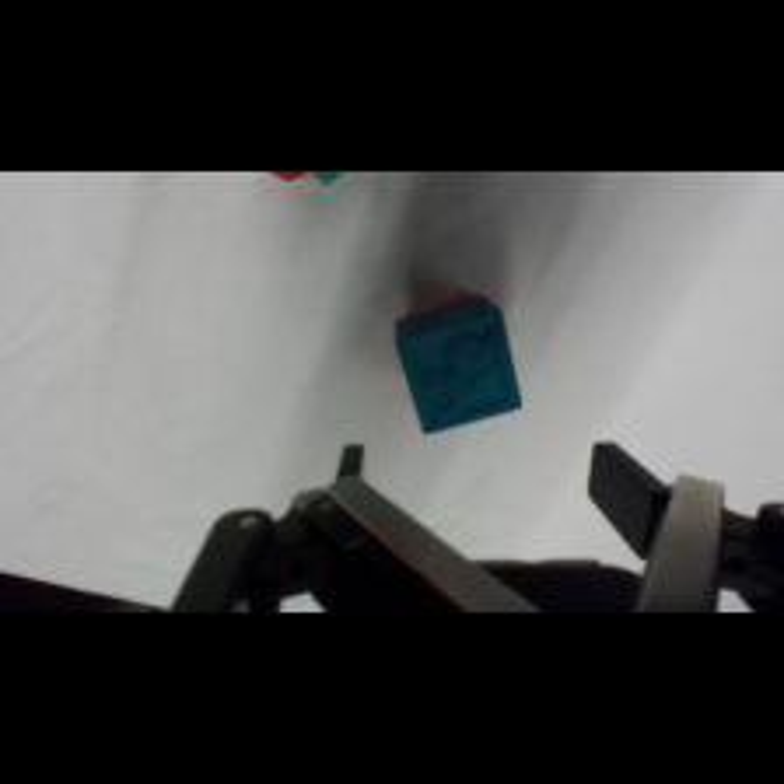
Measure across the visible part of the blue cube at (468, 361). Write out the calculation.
Physical span: about 5.5 cm
Endpoints: (407, 380), (508, 349)
Span in pixels = sqrt((508 - 407)^2 + (380 - 349)^2) = 106 px
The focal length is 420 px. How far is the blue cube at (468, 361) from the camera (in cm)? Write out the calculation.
Distance = focal length * physical span / span in pixels = 420 * 5.5 / 106 = 21.8 cm
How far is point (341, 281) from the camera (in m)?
0.296
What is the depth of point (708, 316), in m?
0.322
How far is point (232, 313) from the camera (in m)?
0.299
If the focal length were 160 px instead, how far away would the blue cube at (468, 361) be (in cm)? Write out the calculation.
Distance = focal length * physical span / span in pixels = 160 * 5.5 / 106 = 8.3 cm
